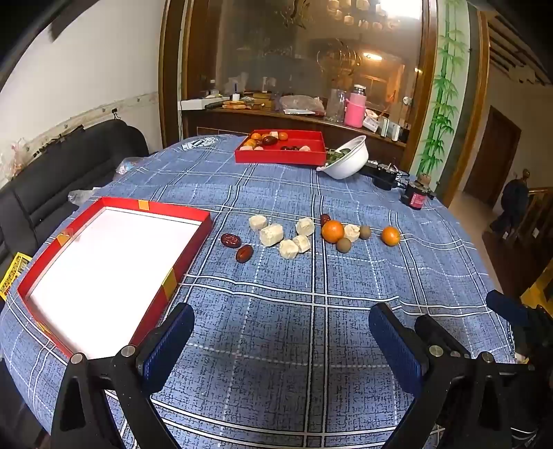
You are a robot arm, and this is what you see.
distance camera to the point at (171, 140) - 49 inches
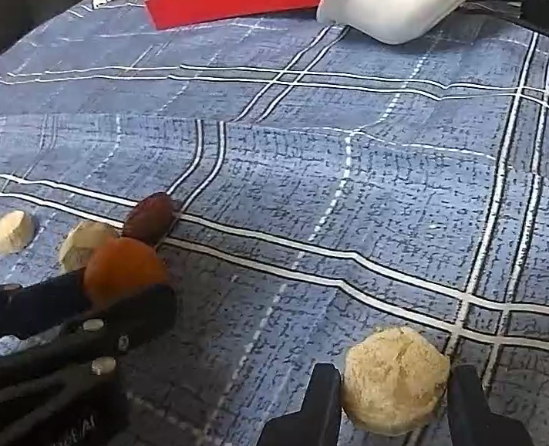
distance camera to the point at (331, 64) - 12 inches
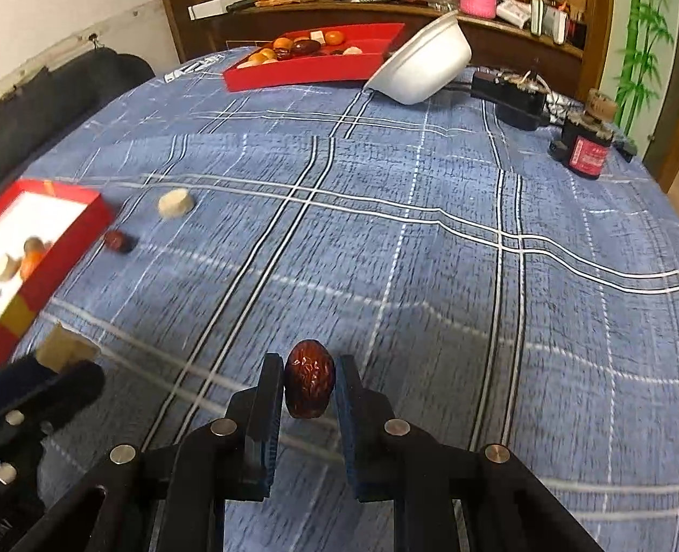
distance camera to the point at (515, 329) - 6 inches
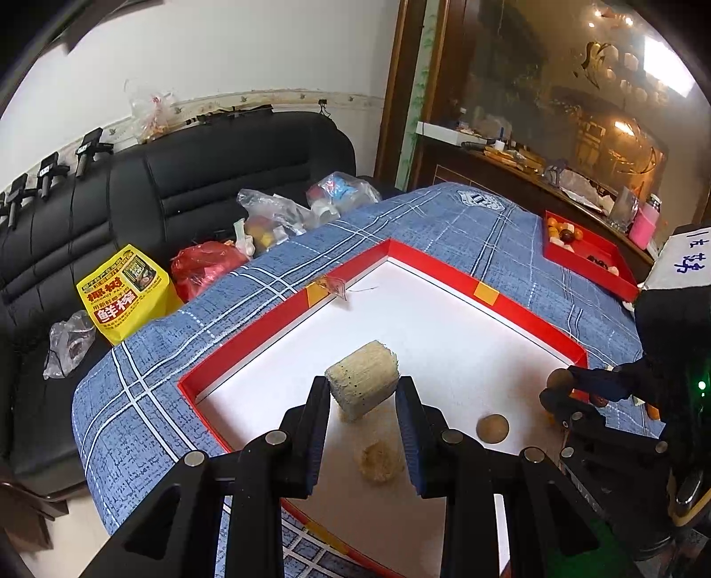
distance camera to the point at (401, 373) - 8 inches
